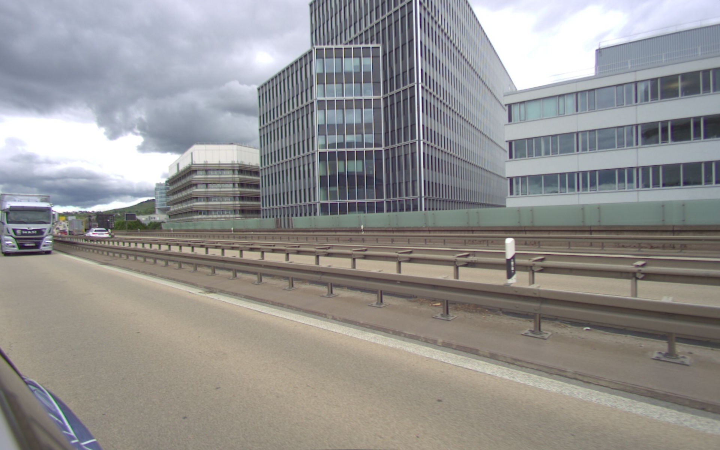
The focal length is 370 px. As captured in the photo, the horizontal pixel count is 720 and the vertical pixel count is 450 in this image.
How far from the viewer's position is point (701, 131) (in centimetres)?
3623

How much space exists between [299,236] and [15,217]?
19.6m

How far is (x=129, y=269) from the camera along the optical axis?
14491mm

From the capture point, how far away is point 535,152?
37.3 metres

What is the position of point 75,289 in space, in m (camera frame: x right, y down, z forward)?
(-7.43, 1.70, 9.99)

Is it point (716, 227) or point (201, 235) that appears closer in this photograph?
point (716, 227)

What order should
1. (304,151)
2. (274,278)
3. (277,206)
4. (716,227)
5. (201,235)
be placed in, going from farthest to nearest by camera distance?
(277,206) > (304,151) > (201,235) > (716,227) > (274,278)

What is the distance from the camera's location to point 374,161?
62773 mm

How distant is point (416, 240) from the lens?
23.1 metres

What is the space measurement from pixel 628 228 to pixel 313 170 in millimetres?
52488

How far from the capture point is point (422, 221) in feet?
79.6

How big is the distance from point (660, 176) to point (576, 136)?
11.1 m

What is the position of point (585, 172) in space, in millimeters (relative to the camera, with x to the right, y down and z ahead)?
(21612, -4665, 34965)

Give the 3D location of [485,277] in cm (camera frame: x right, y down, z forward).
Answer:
(318, 126, 904)

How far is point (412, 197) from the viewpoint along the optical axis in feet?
190

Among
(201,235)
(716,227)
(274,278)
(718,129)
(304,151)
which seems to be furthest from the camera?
(304,151)

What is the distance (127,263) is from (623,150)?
38658 millimetres

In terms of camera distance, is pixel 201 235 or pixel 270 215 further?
pixel 270 215

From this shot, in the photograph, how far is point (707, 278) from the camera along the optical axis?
4.81 meters

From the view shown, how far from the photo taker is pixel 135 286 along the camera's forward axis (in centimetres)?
1020

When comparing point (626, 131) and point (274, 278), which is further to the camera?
point (626, 131)

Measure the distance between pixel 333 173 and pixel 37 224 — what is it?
4282 cm

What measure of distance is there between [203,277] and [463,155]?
72.3 m
